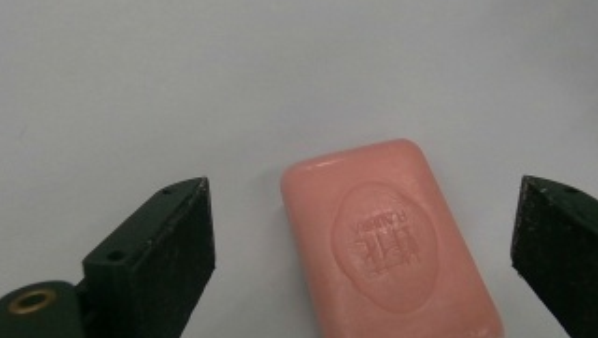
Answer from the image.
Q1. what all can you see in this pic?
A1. a bar of soap, two black gripper fingers and a plain pale grey surface.

Q2. Is the spot at pixel (309, 221) less than 0.081 m out from the lens?
A2. No.

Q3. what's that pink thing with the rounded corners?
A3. a bar of soap

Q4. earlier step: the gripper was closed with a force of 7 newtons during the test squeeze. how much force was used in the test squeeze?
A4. 7 newtons

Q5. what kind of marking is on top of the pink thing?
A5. an oval with lettering in it

